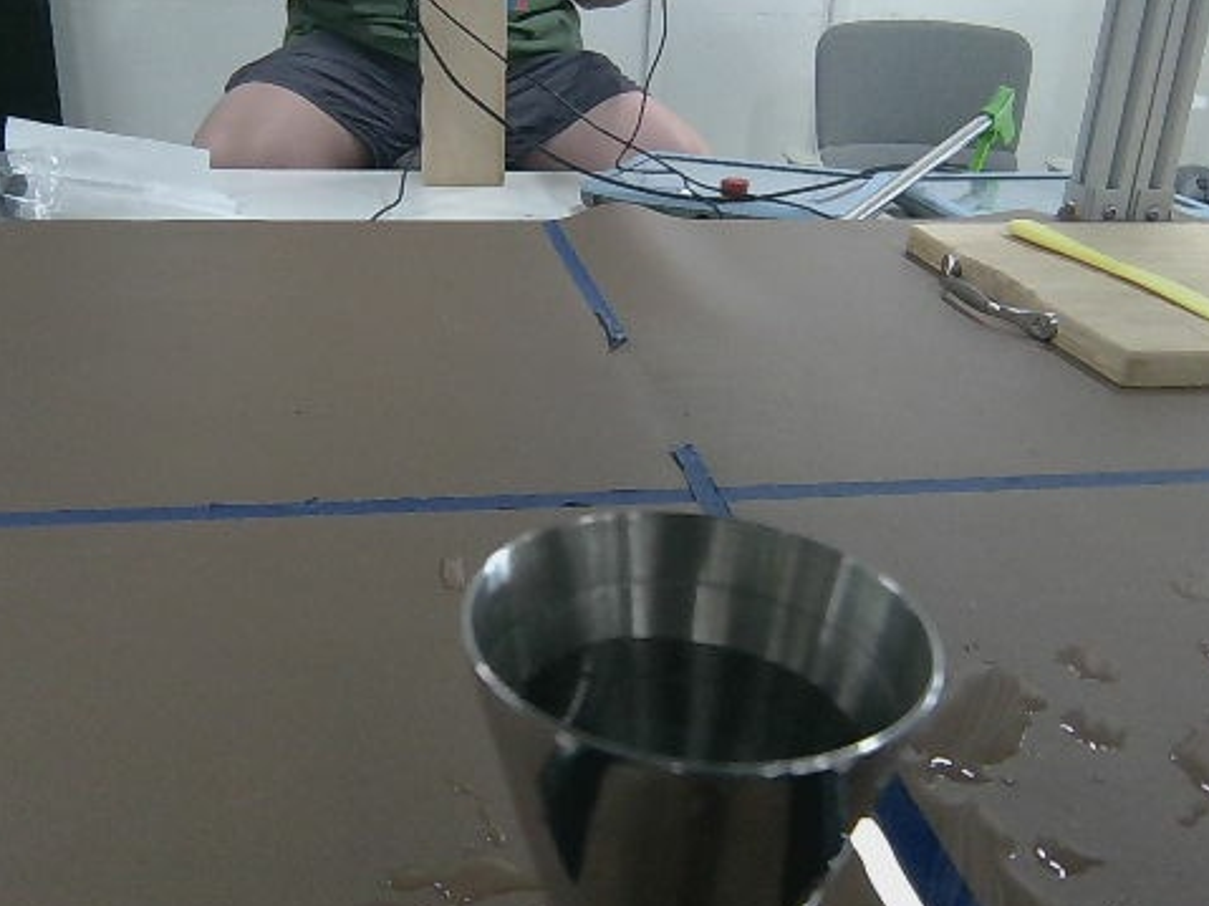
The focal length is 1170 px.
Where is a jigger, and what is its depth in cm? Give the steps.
Position in the image: (702, 685)
Endpoints: (517, 805), (943, 670)
Apparent size = sqrt((943 - 517)**2 + (805 - 670)**2) = 447 px
Physical size ~ 6.0 cm
Depth = focal length * physical size / apparent size = 1170 * 6.0 / 447 = 15.7 cm
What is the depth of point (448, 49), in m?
1.289
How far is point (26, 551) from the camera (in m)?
0.356
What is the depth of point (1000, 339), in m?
0.571
